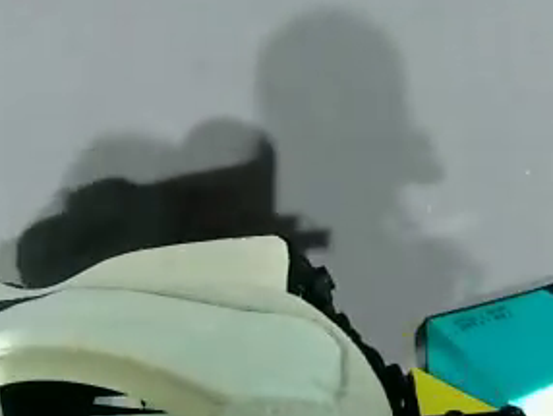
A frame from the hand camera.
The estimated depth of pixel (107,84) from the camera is thirty centimetres.
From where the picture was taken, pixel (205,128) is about thirty centimetres away.
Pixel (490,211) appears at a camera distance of thirty-one centimetres.
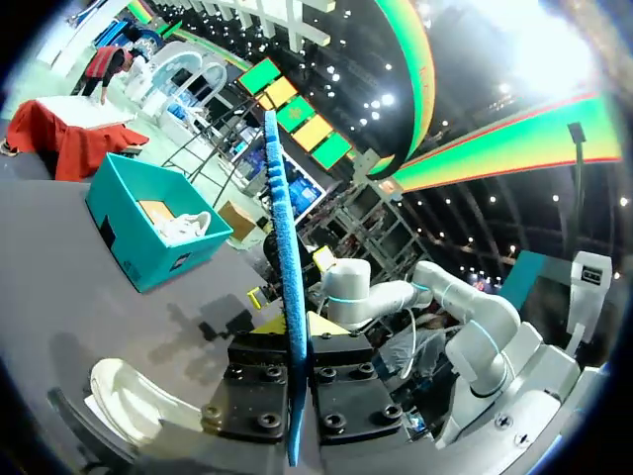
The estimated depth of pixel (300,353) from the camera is seven centimetres.
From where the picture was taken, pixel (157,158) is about two hundred sixty-five centimetres away.
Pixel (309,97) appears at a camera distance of six hundred seventeen centimetres.
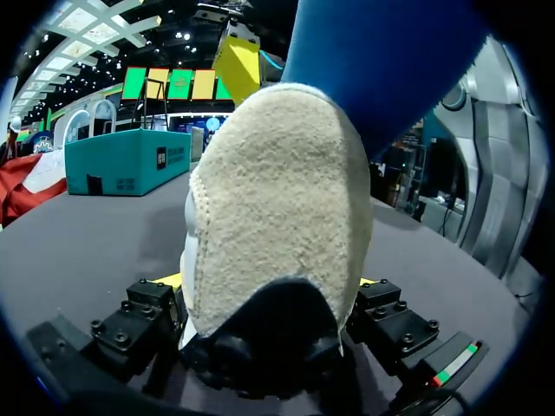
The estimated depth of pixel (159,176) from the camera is thirty-nine centimetres.
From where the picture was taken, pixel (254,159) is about five centimetres away.
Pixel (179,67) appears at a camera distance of four hundred twenty-eight centimetres.
